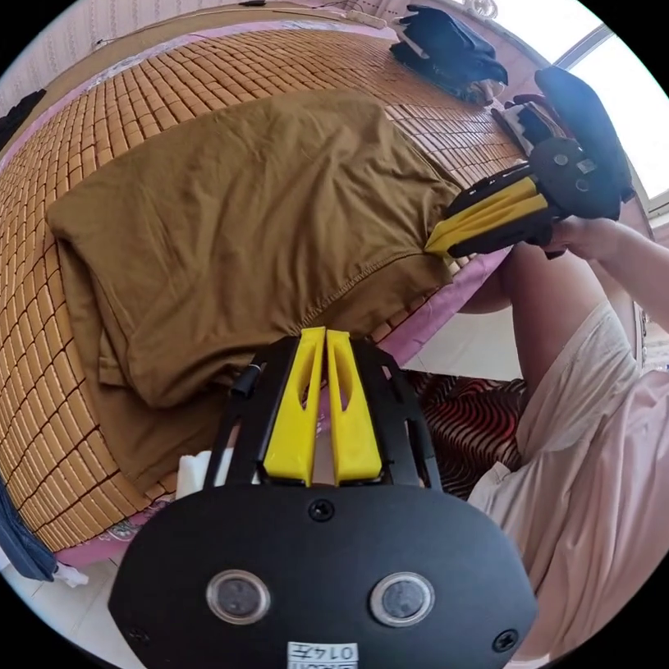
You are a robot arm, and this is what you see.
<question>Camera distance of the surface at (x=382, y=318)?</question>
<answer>Somewhere near 18.8 centimetres.</answer>
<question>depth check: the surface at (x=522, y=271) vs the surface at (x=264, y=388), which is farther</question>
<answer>I think the surface at (x=522, y=271).</answer>
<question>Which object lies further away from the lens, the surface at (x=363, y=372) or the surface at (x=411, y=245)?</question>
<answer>The surface at (x=411, y=245) lies farther out.</answer>
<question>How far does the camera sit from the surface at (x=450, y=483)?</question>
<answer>The camera is 26.5 centimetres from the surface at (x=450, y=483).</answer>
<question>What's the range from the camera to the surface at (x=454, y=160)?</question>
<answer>The depth is 26.7 centimetres.</answer>
